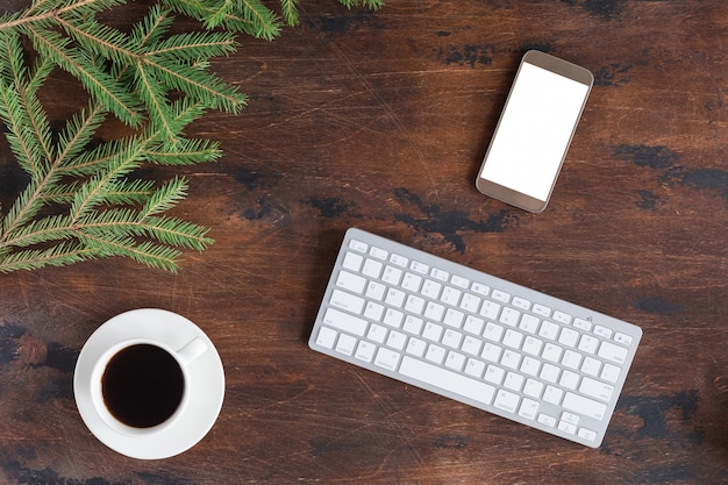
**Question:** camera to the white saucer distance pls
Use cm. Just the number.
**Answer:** 95.3

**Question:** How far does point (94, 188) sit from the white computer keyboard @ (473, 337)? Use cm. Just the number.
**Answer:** 36.0

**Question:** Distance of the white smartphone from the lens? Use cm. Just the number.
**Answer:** 95.7

